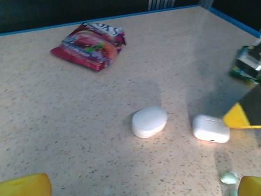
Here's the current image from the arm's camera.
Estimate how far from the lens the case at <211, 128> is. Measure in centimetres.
29.7 centimetres, roughly.
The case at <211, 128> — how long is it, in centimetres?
Best guess, 5.9 centimetres.
